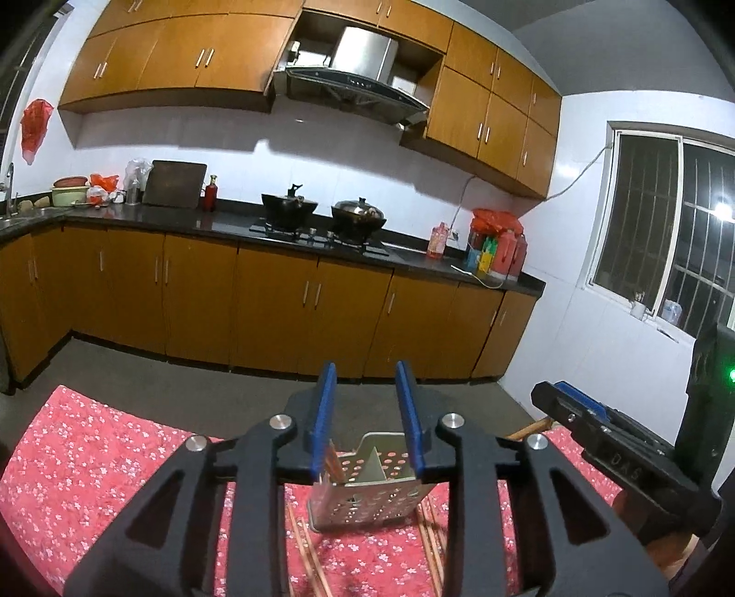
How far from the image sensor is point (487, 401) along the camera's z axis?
1.755m

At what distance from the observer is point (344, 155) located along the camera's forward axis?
1650 mm

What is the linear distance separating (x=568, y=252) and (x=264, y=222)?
1.976 meters

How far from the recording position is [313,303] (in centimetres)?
135.4

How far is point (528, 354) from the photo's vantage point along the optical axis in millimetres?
1797

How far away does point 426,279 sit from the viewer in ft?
4.825

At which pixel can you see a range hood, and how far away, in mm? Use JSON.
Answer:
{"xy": [353, 82], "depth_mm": 1108}

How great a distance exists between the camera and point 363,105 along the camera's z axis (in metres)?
1.378

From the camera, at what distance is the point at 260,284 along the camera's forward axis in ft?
4.091

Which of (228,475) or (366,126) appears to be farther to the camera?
(366,126)

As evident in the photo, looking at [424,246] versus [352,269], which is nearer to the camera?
[352,269]

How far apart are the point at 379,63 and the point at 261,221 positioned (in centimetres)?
117.1

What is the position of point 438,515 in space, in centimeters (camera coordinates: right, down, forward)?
(10.6, 31.8, 31.8)

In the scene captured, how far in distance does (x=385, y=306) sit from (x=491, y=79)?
5.478 ft

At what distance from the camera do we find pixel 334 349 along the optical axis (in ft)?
4.875

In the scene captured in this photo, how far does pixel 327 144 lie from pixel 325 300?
1.020 m

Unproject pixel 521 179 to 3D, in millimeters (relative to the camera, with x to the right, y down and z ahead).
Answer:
(1078, -838, 1626)

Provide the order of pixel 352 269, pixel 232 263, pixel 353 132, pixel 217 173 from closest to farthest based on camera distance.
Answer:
1. pixel 232 263
2. pixel 352 269
3. pixel 217 173
4. pixel 353 132

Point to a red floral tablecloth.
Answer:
[92,468]
